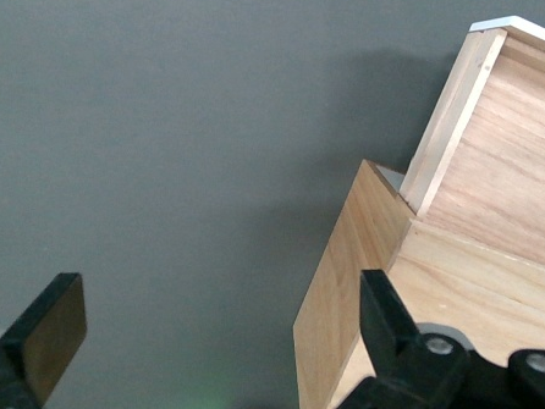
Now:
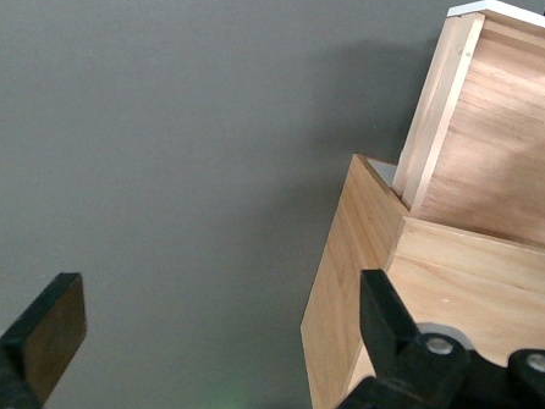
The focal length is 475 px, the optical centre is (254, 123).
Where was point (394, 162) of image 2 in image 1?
[402, 171]
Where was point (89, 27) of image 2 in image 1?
[119, 9]
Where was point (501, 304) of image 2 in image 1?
[497, 315]
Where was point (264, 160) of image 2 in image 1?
[275, 156]
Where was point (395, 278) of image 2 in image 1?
[395, 279]
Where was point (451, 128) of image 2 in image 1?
[463, 140]
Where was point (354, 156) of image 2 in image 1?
[364, 161]
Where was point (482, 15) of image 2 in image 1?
[504, 31]
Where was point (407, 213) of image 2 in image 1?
[413, 216]
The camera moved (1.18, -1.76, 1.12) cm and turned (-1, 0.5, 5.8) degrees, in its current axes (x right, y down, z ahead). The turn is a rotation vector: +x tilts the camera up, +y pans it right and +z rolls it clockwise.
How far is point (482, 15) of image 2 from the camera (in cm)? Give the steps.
Match in image 1: (504, 31)
Lens distortion: small
With the camera's turn undone = (504, 31) rotated by (1, -0.5, -5.8) degrees = (489, -2)
Shift in y = -2 − 15 = -17 px
Pixels from centre = -2 − 123 = -125 px
Depth = (focal length × move down − pixels from centre × move ahead) / shift = (475 × (-1.76) − (-125) × 1.12) / (-17) = (-836 − (-140)) / (-17) = -696 / (-17) = 40.9 cm
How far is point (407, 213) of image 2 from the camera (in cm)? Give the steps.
Match in image 1: (413, 216)
Lens distortion: small
With the camera's turn undone = (413, 216) rotated by (1, -0.5, -5.8) degrees = (416, 191)
Shift in y = 191 − 213 = -22 px
Pixels from centre = 191 − 123 = 68 px
Depth = (focal length × move down − pixels from centre × move ahead) / shift = (475 × (-1.76) − 68 × 1.12) / (-22) = (-836 − 76.16) / (-22) = -912.16 / (-22) = 41.5 cm
